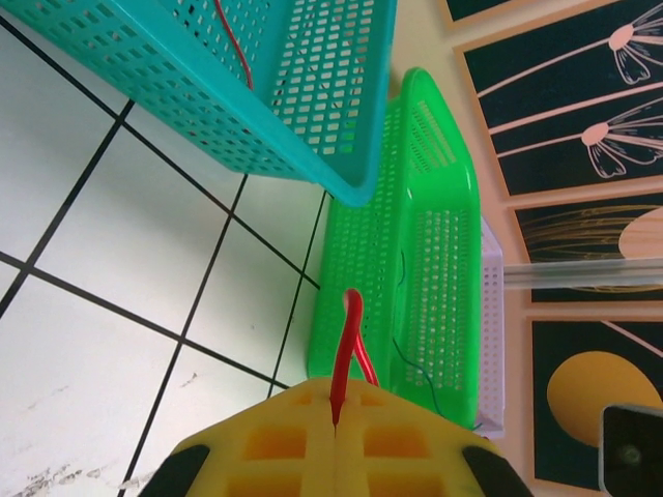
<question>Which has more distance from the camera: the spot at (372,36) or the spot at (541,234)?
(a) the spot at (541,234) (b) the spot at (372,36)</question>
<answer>a</answer>
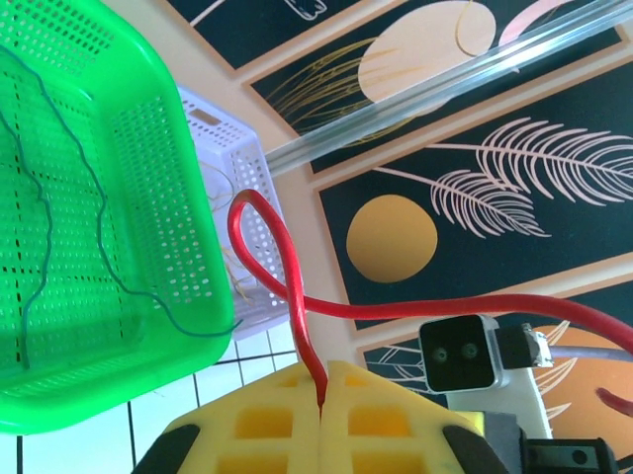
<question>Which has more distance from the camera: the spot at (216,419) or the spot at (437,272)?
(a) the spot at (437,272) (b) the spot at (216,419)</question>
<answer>a</answer>
